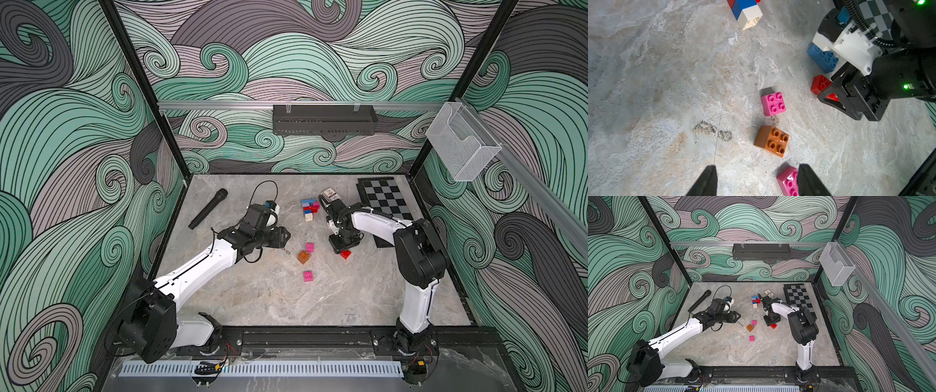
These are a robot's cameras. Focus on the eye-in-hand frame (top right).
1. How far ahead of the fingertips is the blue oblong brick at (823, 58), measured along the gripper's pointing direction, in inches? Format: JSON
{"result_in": 9.6}
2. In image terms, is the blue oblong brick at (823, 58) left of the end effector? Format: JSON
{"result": false}
